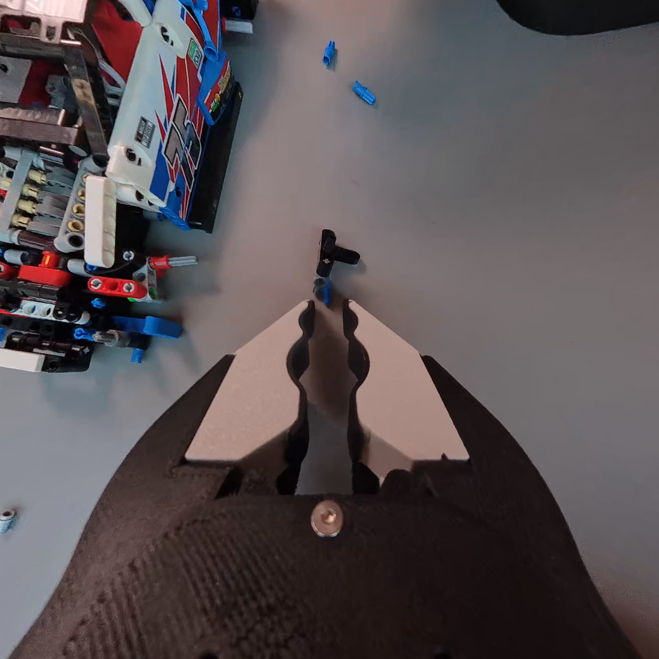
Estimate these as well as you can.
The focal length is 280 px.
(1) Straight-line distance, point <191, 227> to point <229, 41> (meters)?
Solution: 0.134 meters
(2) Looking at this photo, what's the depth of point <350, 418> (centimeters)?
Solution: 8.6 centimeters
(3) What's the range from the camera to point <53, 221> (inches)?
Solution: 5.2 inches
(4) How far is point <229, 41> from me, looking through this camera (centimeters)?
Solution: 18.3 centimeters
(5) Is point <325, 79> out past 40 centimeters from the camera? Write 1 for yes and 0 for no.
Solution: 0
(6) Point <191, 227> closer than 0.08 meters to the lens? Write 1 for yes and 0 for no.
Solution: 0
